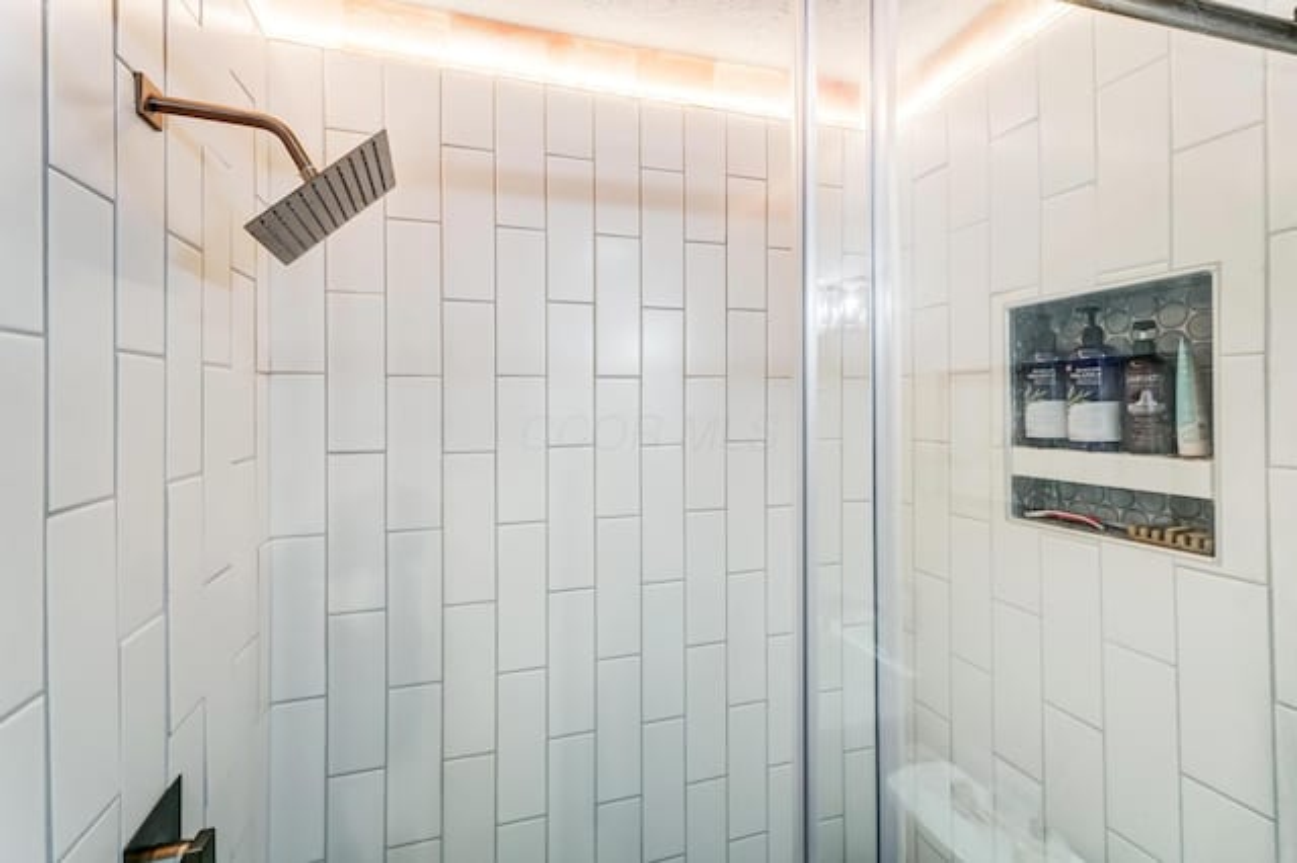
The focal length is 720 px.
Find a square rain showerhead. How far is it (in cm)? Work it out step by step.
Location: (325, 201)
Endpoints: (264, 246), (390, 152)
Apparent size = sqrt((390 - 264)**2 + (246 - 152)**2) = 157 px
Actual size ~ 20.2 cm
Distance from the camera = focal length * actual size / apparent size = 720 * 20.2 / 157 = 92.6 cm
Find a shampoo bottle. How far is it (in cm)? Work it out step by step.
Location: (1095, 391)
Endpoints: (1093, 306), (1095, 450)
Apparent size = sqrt((1095 - 1093)**2 + (450 - 306)**2) = 144 px
Actual size ~ 25.2 cm
Distance from the camera = focal length * actual size / apparent size = 720 * 25.2 / 144 = 126.0 cm
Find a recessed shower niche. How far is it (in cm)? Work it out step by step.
Location: (1117, 412)
Endpoints: (1113, 288), (1121, 537)
Apparent size = sqrt((1121 - 1113)**2 + (537 - 288)**2) = 249 px
Actual size ~ 42.2 cm
Distance from the camera = focal length * actual size / apparent size = 720 * 42.2 / 249 = 122.0 cm
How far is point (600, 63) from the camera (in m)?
1.484
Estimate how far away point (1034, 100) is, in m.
1.301
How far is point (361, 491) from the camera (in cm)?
134.8
